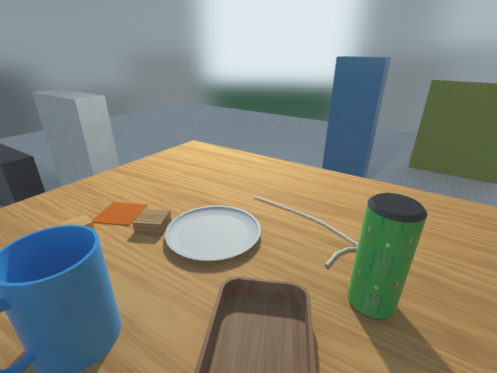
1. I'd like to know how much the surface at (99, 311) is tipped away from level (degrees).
90°
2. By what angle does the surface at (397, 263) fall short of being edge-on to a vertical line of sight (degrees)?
0°
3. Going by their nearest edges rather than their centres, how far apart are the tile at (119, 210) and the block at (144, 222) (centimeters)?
2 cm
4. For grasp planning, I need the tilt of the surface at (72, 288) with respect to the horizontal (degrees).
90°
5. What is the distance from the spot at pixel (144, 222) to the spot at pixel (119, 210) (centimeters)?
10 cm
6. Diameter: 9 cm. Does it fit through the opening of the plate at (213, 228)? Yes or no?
Yes
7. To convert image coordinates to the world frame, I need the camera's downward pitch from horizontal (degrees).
26°
